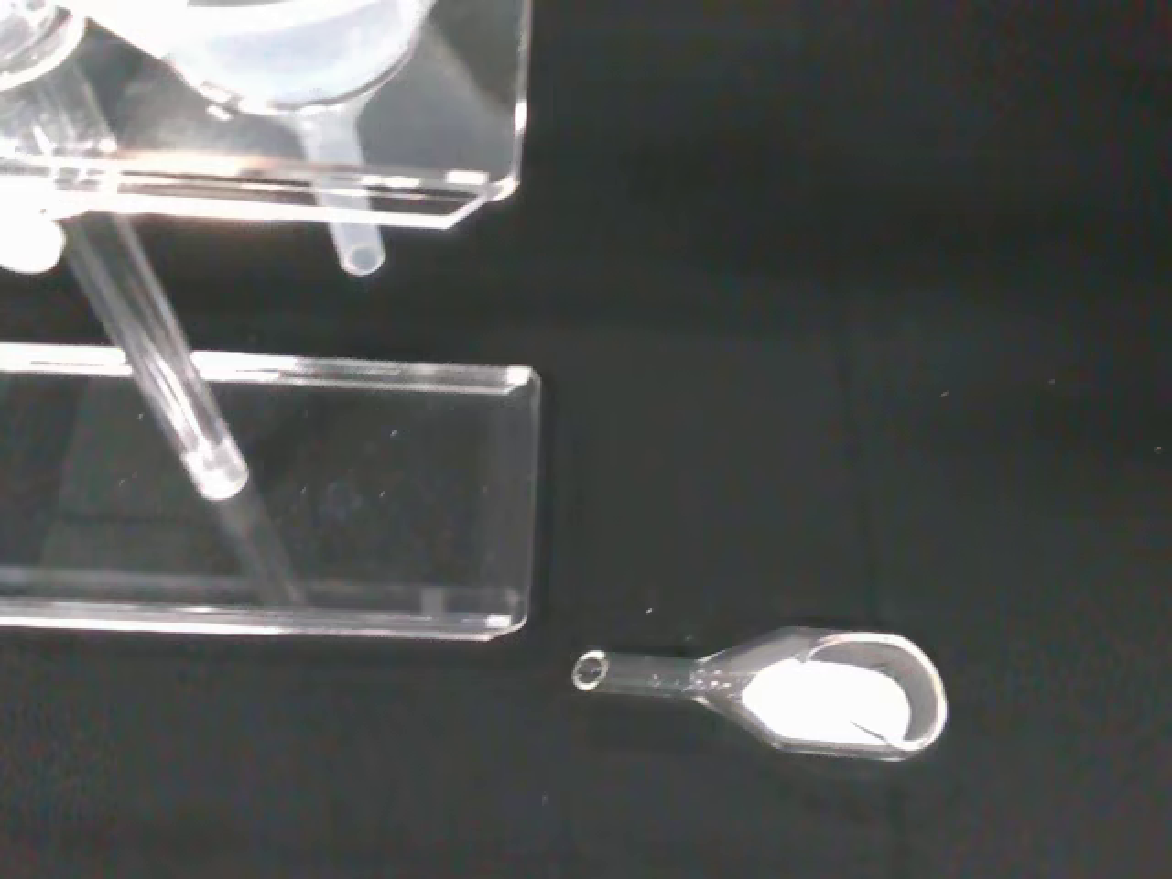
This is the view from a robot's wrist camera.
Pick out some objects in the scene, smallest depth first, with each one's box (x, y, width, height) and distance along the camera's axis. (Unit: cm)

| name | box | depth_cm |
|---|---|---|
| clear glass tube | [66, 212, 183, 290] | 25.5 |
| white powder | [743, 659, 169, 86] | 33.0 |
| glass weighing funnel | [571, 628, 376, 132] | 33.0 |
| glass weighing funnel | [0, 0, 540, 641] | 36.2 |

